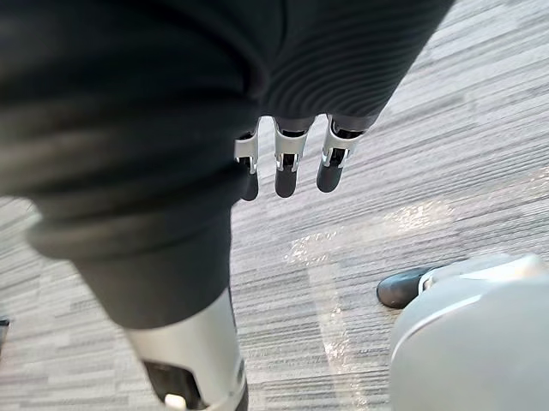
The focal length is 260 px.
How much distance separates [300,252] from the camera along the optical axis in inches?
23.72

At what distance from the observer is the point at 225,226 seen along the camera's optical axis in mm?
65

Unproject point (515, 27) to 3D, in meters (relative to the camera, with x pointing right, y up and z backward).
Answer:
(0.523, 0.401, -0.527)

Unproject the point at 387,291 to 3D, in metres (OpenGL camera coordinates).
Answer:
(0.232, -0.147, -0.507)

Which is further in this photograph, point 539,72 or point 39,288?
point 39,288

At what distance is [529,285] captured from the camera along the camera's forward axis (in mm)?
179

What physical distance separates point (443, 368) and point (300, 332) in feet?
1.366

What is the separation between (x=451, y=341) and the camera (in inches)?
7.28

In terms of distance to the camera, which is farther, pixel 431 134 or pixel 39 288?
pixel 39 288

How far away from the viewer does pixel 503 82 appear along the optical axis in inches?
20.37

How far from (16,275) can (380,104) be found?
1436 mm

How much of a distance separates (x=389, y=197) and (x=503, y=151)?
22.1 cm

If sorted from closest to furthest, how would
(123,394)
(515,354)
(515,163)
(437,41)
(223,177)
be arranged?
(223,177), (515,354), (515,163), (437,41), (123,394)

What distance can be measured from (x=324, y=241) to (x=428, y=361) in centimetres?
39.8

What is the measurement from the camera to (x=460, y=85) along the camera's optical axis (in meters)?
0.546

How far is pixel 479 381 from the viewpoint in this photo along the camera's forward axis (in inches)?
6.59

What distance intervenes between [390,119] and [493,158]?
0.211 metres

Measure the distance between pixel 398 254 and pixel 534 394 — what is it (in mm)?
395

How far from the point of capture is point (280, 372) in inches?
22.43

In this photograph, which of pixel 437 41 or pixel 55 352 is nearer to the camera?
pixel 437 41

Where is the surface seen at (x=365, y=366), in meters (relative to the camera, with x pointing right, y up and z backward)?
(0.192, -0.295, -0.512)

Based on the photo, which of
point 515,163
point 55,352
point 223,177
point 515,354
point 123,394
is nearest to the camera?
point 223,177

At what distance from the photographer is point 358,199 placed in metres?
0.576
